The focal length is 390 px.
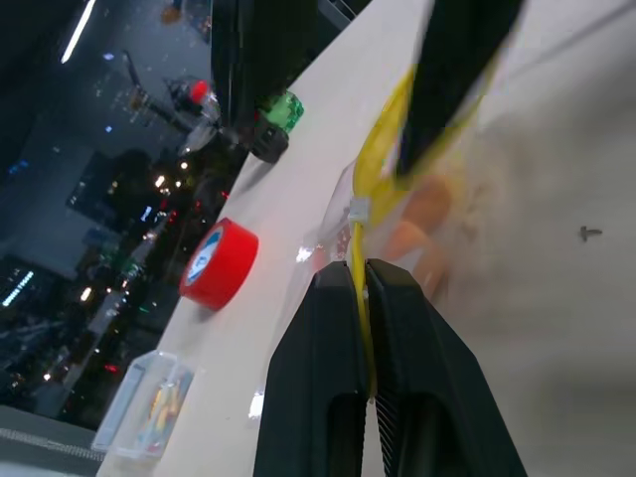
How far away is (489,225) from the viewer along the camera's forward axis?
18.9cm

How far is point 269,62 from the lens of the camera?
0.096 m

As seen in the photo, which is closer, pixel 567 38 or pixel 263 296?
pixel 567 38

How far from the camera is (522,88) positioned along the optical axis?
22.0cm

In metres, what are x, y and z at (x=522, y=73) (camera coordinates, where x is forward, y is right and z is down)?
(0.227, 0.119, -0.101)

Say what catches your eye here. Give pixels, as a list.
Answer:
- clear plastic bag (333, 229)

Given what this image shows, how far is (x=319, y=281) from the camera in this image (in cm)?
8.1

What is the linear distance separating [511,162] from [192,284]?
1.177 feet

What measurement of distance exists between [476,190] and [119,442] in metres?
0.476

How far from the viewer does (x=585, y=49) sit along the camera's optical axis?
196 millimetres

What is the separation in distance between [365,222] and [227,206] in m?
0.654

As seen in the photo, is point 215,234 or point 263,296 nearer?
point 263,296

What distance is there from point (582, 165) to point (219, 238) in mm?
374

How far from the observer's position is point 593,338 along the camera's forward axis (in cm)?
12.7

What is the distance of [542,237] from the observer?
0.533 ft

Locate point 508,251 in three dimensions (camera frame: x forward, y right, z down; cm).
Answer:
(17.2, 8.3, 0.4)

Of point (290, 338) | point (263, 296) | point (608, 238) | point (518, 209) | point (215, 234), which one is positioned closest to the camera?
point (290, 338)

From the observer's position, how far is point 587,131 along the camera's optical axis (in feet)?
0.560
